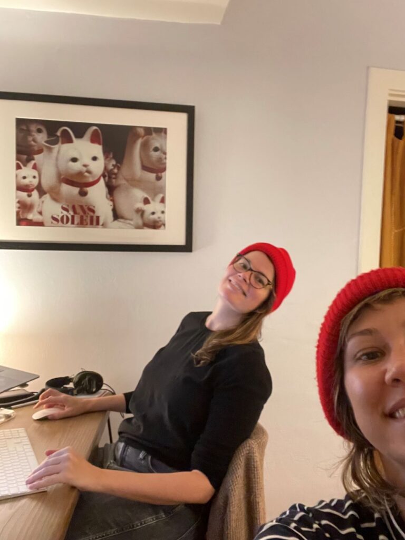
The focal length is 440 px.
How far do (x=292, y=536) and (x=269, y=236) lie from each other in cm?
135

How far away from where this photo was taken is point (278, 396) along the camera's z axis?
1.96 metres

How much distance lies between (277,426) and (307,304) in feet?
1.84

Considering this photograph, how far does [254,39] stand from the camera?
1.88 metres

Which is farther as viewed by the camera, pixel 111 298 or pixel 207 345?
pixel 111 298

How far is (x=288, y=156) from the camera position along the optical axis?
1937 mm

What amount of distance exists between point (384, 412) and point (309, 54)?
1.69m

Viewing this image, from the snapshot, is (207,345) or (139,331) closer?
(207,345)

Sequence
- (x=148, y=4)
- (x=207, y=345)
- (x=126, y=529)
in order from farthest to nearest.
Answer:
(x=148, y=4) > (x=207, y=345) > (x=126, y=529)

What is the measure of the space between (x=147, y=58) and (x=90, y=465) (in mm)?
1542

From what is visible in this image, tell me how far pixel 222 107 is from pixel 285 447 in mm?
1510

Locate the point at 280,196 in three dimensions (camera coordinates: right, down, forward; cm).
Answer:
(34, -32, 194)

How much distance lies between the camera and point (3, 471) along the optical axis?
102cm

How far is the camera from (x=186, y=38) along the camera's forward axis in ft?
6.04

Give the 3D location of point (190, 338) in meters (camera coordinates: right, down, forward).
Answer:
(-0.04, 0.23, 1.50)

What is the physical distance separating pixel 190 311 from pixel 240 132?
798mm

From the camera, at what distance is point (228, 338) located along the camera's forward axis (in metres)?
1.31

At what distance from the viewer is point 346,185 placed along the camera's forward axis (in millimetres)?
1984

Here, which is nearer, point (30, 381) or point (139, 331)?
point (30, 381)

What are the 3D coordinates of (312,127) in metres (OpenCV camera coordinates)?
(0.49, -0.63, 1.95)

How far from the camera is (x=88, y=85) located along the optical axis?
1796 mm

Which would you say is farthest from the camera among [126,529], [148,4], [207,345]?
[148,4]

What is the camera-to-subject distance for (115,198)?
5.94ft
